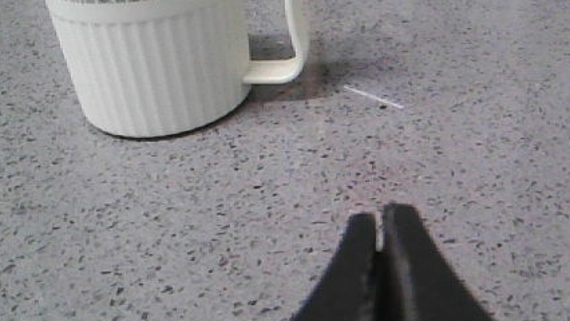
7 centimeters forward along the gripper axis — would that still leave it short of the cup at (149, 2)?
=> yes
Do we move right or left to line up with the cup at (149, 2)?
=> Left, no doubt.
